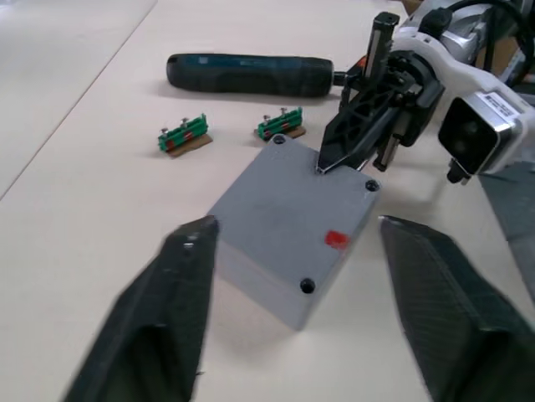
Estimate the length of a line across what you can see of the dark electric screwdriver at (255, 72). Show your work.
Actual span ~ 3.8 cm
Edge pixels: (254, 93), (256, 55)
Apparent span = sqrt((256 - 254)**2 + (93 - 55)**2) = 38 px
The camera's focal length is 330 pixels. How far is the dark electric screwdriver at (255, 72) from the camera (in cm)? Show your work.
Depth = focal length * actual span / apparent span = 330 * 3.8 / 38 = 33.0 cm
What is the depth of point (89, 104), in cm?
35.3
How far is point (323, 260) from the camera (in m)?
0.16
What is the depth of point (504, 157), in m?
0.19
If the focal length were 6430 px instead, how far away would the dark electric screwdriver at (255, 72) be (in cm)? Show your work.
Depth = focal length * actual span / apparent span = 6430 * 3.8 / 38 = 643.0 cm
